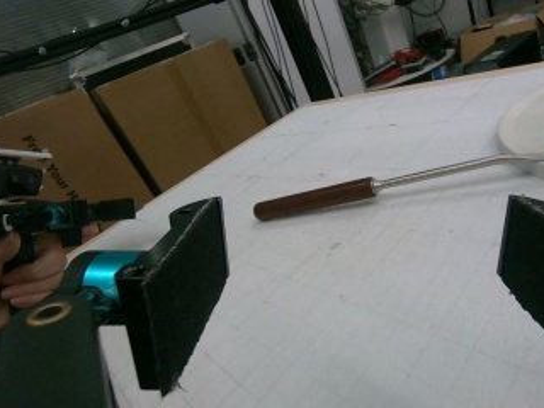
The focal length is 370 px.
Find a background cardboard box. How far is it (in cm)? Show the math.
Pixel: (181, 109)
Edge pixels: (122, 143), (246, 81)
Size in the image = sqrt((246 - 122)^2 + (143 - 81)^2) = 139 px
Actual size ≈ 75.2 cm
Distance from the camera = focal length * actual size / size in the image = 370 * 75.2 / 139 = 200.2 cm
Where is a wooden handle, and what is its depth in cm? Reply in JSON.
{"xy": [351, 191], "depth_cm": 30.4}
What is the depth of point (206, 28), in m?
2.413
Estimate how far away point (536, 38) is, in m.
1.645
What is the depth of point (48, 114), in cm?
163.5
